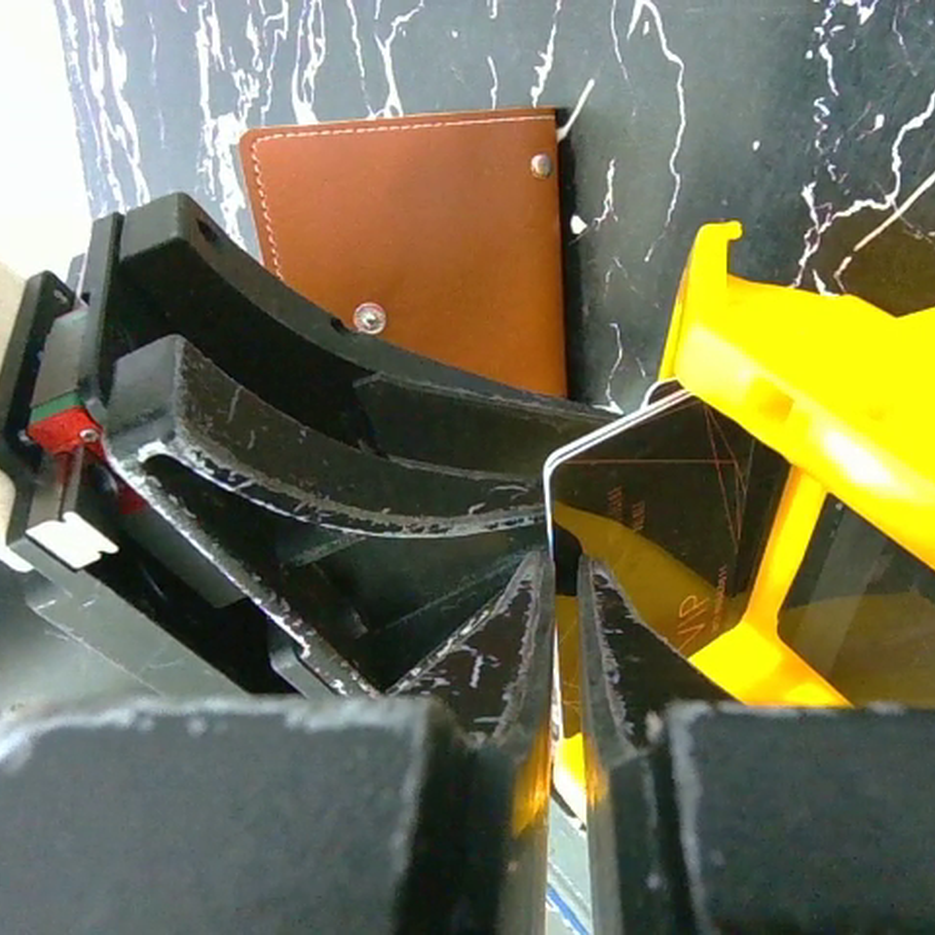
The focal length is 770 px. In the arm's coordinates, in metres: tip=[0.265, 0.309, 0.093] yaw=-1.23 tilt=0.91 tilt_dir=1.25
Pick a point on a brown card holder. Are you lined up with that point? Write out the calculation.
Brown card holder: at (417, 215)
Going straight down, the gripper lands at: (622, 550)
Error right in the picture ≈ -0.098 m
Error up in the picture ≈ 0.064 m
Picture right, in the arm's axes = (cos(yaw), sin(yaw)) = (cos(-1.23), sin(-1.23)) = (0.334, -0.942)
Picture up, in the arm's axes = (-sin(yaw), cos(yaw)) = (0.942, 0.334)
Move = error right × picture right + error up × picture up = -0.098 × (0.334, -0.942) + 0.064 × (0.942, 0.334) = (0.028, 0.114) m
New position = tip + move = (0.265, 0.309) + (0.028, 0.114) = (0.293, 0.423) m
Distance to move = √(0.028² + 0.114²) = 0.117 m
Lined up (within 0.02 m)? 0.117 ≥ 0.02, so no
